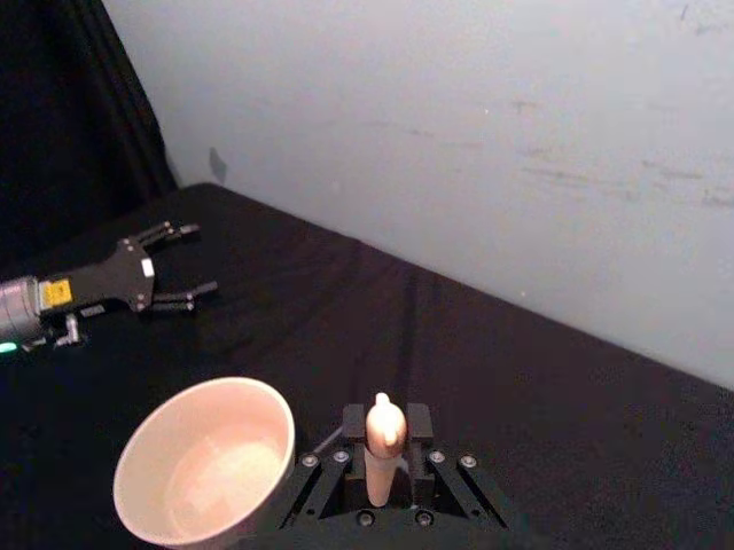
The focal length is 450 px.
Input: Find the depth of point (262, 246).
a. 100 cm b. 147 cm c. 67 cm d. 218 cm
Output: c. 67 cm
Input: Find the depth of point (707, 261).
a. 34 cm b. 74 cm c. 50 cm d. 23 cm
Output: a. 34 cm
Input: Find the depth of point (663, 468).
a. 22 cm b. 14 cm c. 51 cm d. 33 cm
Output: d. 33 cm
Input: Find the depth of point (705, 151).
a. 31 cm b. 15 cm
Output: a. 31 cm
